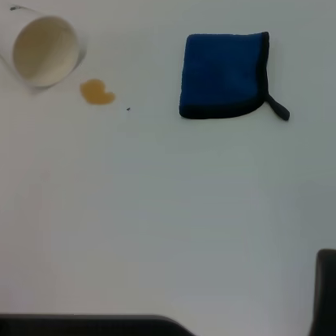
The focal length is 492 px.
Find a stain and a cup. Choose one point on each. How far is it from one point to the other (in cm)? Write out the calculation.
Stain: at (96, 93), depth ≈ 61.7 cm
Cup: at (41, 50), depth ≈ 62.3 cm
Gap in the image plane ≈ 9.0 cm
Depth gap = 62.3 - 61.7 = 0.6 cm
Total distance = √(gap in the image plane² + depth gap²) = √(9.0² + 0.6²) = 9.0 cm
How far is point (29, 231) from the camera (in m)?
0.525
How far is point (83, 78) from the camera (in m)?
0.633
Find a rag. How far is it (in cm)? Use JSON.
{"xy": [223, 74], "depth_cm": 60.2}
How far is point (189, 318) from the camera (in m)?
0.466
